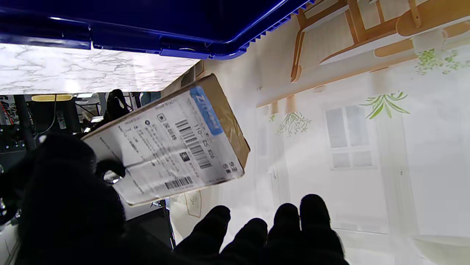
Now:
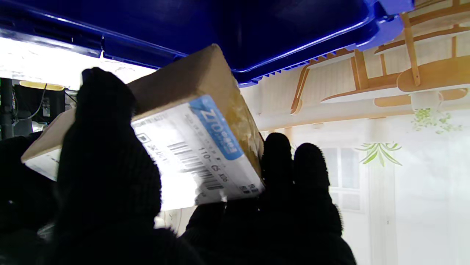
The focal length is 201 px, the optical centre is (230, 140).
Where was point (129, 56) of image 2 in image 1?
[117, 42]
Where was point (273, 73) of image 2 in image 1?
[258, 36]
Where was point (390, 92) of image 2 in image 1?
[390, 39]
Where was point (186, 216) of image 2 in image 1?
[206, 198]
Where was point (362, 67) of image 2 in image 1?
[359, 19]
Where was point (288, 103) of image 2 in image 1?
[288, 72]
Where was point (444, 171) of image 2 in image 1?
[455, 111]
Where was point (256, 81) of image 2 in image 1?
[244, 49]
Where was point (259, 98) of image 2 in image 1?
[258, 72]
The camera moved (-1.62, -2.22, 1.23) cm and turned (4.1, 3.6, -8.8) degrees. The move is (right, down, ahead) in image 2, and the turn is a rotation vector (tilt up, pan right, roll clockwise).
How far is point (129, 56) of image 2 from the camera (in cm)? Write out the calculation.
Match in image 1: (117, 42)
Lens distortion: small
Corrected for the turn = (117, 42) rotated by (-4.1, -3.6, 8.8) degrees = (120, 39)
Parallax in y = 39 - 56 = -17 px
Pixels from centre = 39 - 140 = -101 px
Depth = (focal length * move down - pixels from centre * move ahead) / parallax = (201 * (-2.22) - (-101) * 1.23) / (-17) = (-446.22 - (-124.23)) / (-17) = -321.99 / (-17) = 18.9 cm
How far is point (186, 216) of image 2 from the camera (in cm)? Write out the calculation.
Match in image 1: (206, 198)
Lens distortion: small
Corrected for the turn = (206, 198) rotated by (-4.1, -3.6, 8.8) degrees = (182, 209)
Parallax in y = 209 - 216 = -7 px, too small to triangulate
Depth ≈ 76.6 cm
